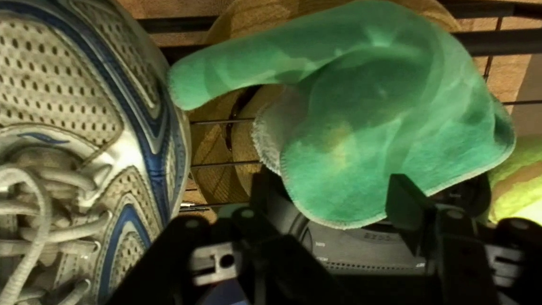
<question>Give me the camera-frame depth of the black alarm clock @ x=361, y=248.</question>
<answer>19.7 cm.</answer>
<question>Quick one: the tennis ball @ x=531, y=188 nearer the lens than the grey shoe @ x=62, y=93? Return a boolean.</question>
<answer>False</answer>
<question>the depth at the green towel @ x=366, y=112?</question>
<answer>16.3 cm.</answer>
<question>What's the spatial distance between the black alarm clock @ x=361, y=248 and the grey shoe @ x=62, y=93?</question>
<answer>16.5 cm.</answer>
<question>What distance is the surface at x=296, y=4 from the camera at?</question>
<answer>33.2 cm.</answer>
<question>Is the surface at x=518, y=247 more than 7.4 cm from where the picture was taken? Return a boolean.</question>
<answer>True</answer>
